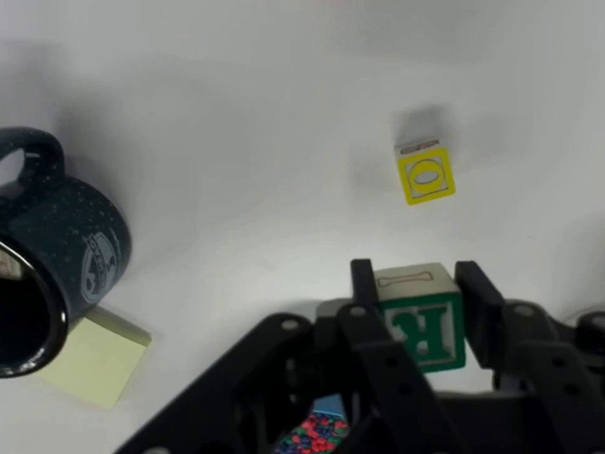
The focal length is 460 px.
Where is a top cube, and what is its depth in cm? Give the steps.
Location: (425, 331)
Edges: (415, 265), (430, 372)
Apparent span = sqrt((430 - 415)^2 + (372 - 265)^2) = 108 px
True span ≈ 4.0 cm
Depth = focal length * true span / apparent span = 460 * 4.0 / 108 = 17.0 cm
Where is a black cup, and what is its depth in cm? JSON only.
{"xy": [94, 233], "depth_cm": 30.3}
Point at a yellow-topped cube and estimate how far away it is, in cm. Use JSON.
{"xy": [426, 177], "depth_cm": 27.8}
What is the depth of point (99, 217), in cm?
31.3
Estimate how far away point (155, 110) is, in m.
0.300
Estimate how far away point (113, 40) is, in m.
0.284
